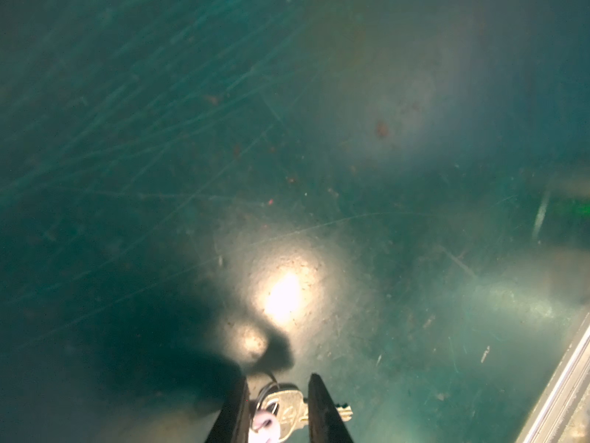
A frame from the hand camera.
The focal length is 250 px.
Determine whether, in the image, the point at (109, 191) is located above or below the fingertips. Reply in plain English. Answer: In the image, the point at (109, 191) is above the fingertips.
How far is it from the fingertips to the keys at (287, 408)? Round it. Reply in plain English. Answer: Right now, the keys at (287, 408) is 2 centimeters from the gripper tips.
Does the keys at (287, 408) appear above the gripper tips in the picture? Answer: No.
